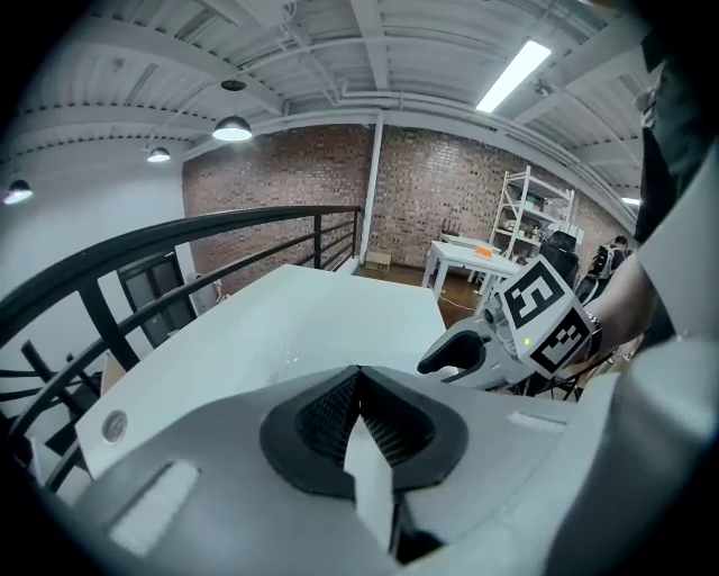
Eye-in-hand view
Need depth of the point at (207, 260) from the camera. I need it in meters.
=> 4.16 m
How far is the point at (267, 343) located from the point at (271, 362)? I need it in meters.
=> 0.05 m
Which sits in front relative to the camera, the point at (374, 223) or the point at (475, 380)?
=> The point at (475, 380)
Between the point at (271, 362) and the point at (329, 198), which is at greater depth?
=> The point at (329, 198)
